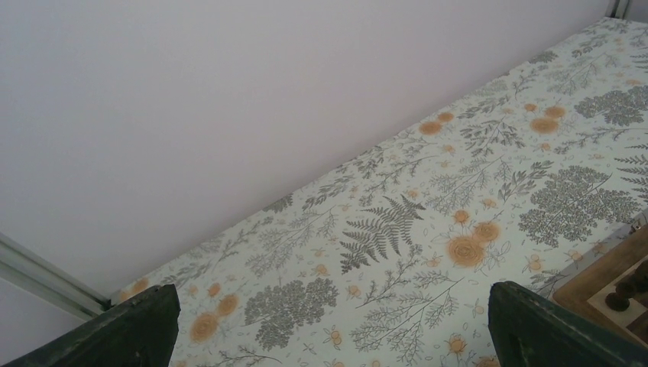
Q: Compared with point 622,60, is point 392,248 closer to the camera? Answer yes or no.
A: Yes.
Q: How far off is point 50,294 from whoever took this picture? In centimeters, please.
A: 47.3
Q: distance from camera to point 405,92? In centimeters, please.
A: 59.9
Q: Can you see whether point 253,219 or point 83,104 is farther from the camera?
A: point 253,219
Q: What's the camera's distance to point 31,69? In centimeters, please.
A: 36.5
